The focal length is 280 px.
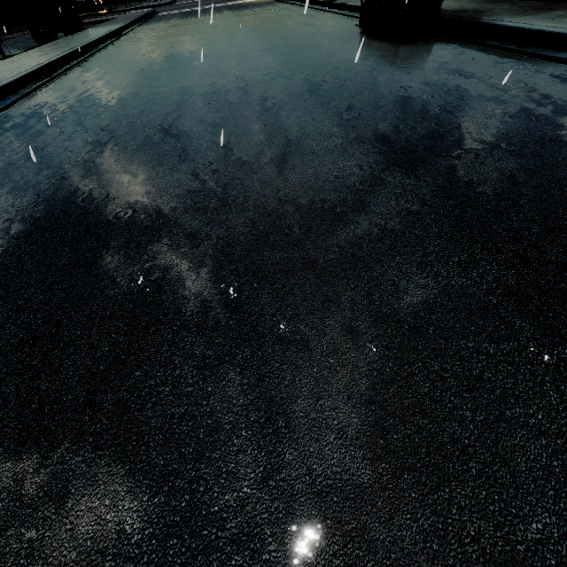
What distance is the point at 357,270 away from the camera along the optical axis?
201 centimetres

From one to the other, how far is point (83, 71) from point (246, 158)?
380 inches

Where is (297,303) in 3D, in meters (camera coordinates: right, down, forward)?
(0.09, 0.13, 1.86)

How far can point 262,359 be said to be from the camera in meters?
1.62

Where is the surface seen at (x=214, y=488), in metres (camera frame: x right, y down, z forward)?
(-0.30, 0.89, 1.23)

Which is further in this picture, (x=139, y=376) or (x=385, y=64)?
(x=385, y=64)

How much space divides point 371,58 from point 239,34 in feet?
26.4

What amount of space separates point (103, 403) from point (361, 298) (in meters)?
1.61

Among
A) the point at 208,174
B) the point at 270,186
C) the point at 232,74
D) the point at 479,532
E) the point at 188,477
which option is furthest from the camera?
the point at 232,74

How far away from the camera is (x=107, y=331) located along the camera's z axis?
73.3 inches

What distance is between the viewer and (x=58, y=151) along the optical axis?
14.0ft

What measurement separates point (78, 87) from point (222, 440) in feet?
32.2

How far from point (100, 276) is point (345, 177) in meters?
2.41

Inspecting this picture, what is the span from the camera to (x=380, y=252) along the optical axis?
211 cm

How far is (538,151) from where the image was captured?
9.39 ft

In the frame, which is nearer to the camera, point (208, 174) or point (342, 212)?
point (342, 212)

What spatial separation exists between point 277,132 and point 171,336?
10.7 feet

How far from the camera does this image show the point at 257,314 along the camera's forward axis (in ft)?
6.01

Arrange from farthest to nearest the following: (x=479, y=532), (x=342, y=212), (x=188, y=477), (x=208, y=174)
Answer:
(x=208, y=174)
(x=342, y=212)
(x=188, y=477)
(x=479, y=532)

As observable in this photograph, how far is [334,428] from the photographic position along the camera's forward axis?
1.34 metres

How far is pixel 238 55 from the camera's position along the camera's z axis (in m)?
8.19

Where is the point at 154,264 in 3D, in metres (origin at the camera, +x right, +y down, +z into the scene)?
(-1.03, -0.15, 2.28)

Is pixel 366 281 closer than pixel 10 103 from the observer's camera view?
Yes
